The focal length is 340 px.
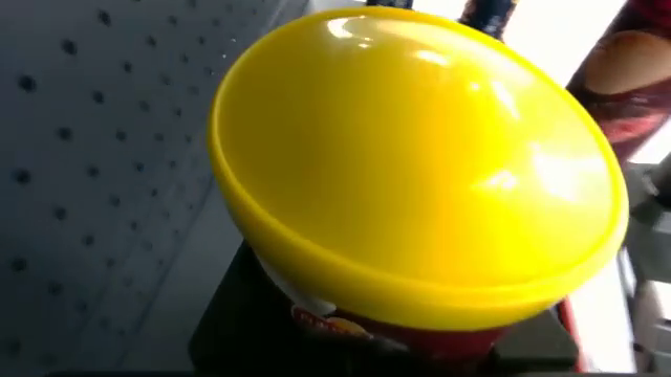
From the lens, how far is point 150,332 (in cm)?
21.7

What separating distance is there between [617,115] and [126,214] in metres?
0.30

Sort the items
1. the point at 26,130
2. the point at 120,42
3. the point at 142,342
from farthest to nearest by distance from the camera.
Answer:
the point at 142,342
the point at 120,42
the point at 26,130

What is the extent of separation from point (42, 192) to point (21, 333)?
0.191ft

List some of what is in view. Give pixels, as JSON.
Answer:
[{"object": "yellow lid", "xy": [420, 167]}]

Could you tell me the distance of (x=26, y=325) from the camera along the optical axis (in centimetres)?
14.1

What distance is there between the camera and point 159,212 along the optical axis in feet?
0.73

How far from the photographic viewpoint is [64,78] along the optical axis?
141mm

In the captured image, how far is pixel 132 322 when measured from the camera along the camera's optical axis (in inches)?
8.06

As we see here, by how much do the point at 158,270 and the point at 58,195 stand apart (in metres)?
0.09

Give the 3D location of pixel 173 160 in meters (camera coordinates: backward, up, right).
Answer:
(-0.231, 0.022, -0.109)

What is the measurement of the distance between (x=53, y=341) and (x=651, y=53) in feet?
1.10

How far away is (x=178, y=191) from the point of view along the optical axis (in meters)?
0.24

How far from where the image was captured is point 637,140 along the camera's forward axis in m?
0.22

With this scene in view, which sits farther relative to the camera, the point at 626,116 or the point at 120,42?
the point at 626,116

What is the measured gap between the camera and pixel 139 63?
0.19 m

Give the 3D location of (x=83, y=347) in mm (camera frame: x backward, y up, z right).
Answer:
(-171, -77, -126)

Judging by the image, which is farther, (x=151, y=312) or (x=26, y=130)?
(x=151, y=312)
